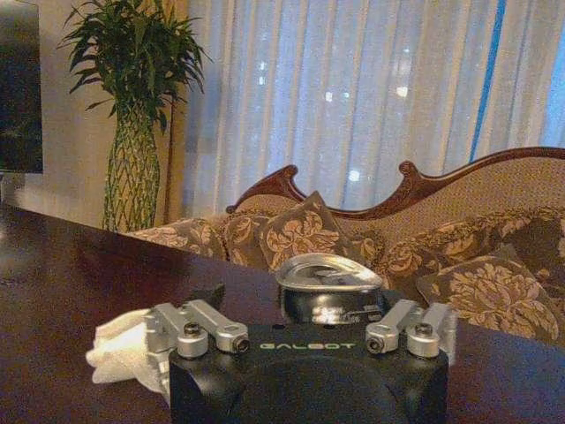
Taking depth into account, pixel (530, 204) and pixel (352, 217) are 0.70 m apart.
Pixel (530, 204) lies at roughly 1.31 m from the camera.
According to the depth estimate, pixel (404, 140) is 2.16 m from the camera.
